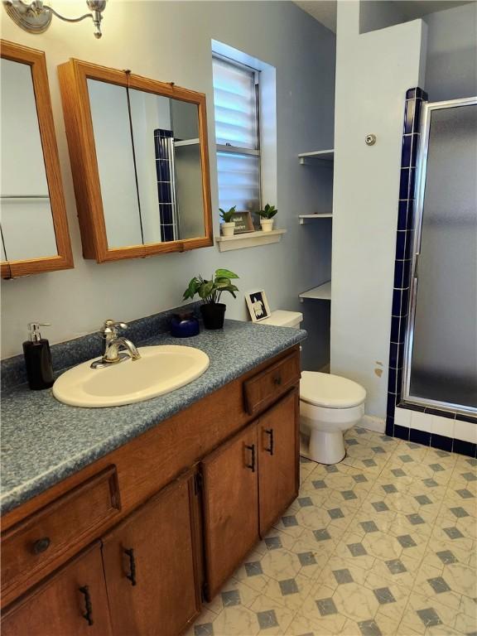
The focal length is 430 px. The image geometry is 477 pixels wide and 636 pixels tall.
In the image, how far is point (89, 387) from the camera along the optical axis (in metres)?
1.31

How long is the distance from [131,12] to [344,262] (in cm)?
163

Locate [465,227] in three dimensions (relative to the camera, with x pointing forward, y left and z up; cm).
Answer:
(225, -120, 48)

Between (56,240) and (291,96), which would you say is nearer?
(56,240)

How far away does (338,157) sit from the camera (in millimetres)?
2428

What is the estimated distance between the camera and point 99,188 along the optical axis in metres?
1.44

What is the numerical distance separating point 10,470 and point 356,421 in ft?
5.59

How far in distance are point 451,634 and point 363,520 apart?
54 cm

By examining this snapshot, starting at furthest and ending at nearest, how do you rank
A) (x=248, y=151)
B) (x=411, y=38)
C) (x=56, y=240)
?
1. (x=248, y=151)
2. (x=411, y=38)
3. (x=56, y=240)

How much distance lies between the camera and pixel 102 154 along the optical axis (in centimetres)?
146

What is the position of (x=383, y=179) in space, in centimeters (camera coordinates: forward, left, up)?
(231, -79, 75)

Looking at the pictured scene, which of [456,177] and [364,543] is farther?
[456,177]

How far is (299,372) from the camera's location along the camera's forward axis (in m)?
1.82

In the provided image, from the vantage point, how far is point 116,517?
1.05 meters

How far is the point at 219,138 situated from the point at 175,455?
1.74 m

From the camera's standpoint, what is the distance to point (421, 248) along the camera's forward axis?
234cm

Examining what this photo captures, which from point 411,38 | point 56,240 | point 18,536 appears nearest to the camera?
point 18,536

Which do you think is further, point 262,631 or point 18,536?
point 262,631

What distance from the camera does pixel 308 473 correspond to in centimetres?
223

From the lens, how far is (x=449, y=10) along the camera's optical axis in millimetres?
2525

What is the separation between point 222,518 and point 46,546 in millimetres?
696

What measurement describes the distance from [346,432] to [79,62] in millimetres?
2295

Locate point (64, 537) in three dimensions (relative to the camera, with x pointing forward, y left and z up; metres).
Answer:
(0.92, 0.38, -0.47)
